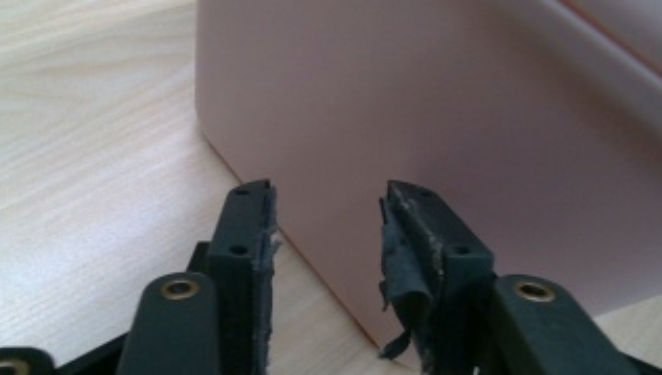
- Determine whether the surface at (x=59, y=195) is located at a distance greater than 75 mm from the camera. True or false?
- true
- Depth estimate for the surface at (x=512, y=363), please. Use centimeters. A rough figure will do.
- It's 6 cm away.
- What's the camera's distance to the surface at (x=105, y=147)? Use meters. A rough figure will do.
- Its depth is about 0.18 m.
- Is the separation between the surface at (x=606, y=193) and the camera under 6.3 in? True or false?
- true
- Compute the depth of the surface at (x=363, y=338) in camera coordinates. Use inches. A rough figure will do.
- The surface at (x=363, y=338) sits about 7 in away.
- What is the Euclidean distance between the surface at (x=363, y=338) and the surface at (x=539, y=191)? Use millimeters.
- They're about 108 mm apart.
